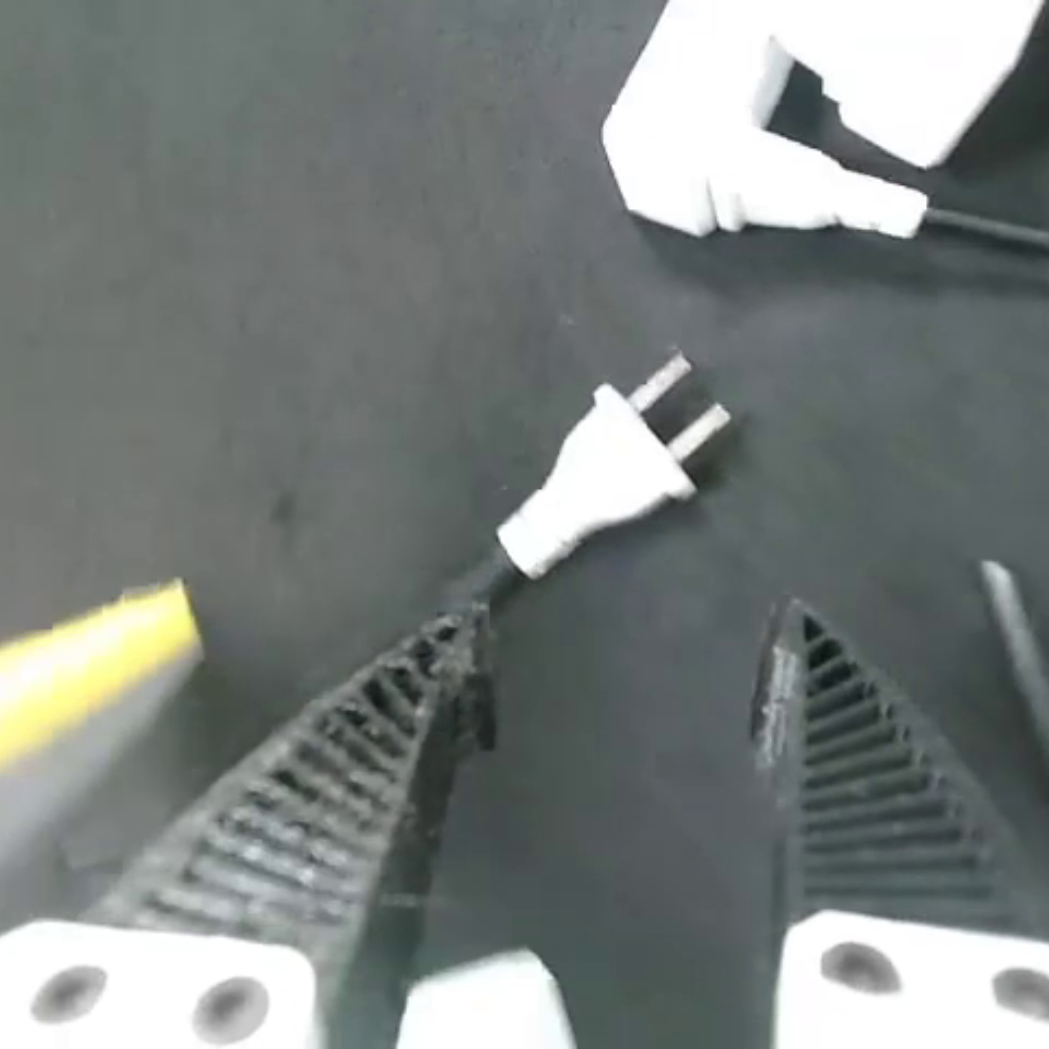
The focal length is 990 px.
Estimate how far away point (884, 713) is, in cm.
10.6
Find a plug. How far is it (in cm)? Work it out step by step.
Location: (613, 470)
Edges: (583, 418), (634, 517)
Apparent size = √((634 − 583)² + (517 − 418)²) = 111 px
Real size ≈ 2.3 cm
Depth = focal length × real size / apparent size = 990 × 2.3 / 111 = 20.5 cm
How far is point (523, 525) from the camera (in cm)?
20.7
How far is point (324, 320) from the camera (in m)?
0.237
